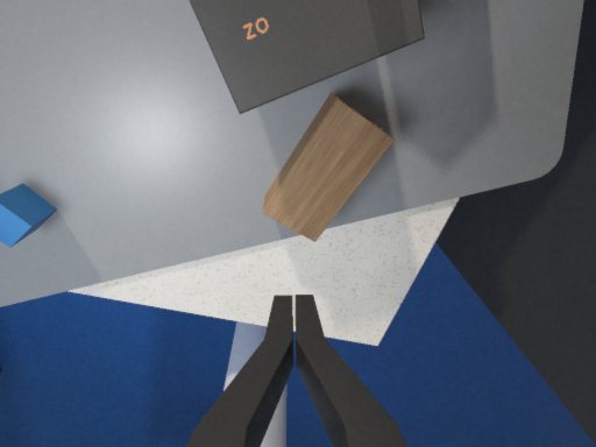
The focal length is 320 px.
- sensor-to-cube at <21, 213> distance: 203 millimetres
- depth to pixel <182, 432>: 1922 millimetres
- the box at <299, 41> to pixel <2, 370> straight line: 2294 millimetres
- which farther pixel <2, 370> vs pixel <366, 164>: pixel <2, 370>
